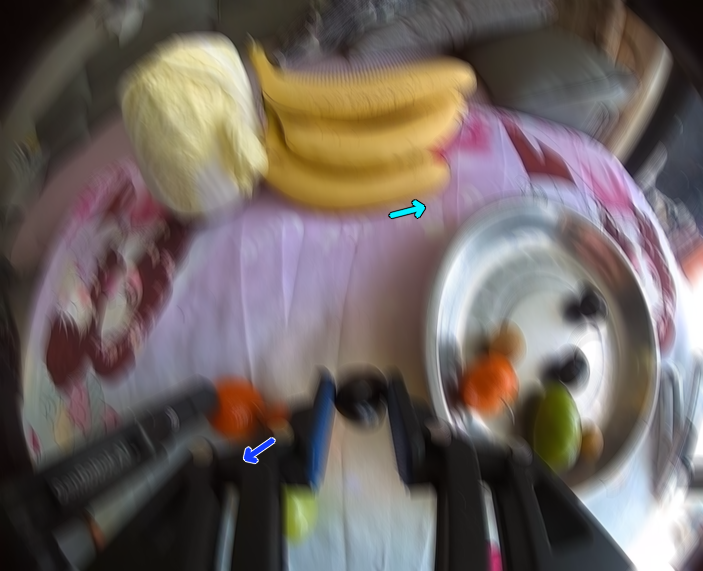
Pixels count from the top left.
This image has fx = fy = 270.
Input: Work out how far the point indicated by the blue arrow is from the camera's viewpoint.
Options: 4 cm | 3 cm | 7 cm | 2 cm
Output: 7 cm
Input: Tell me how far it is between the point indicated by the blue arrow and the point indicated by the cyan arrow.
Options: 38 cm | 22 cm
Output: 22 cm
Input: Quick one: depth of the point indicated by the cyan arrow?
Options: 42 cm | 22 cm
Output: 22 cm
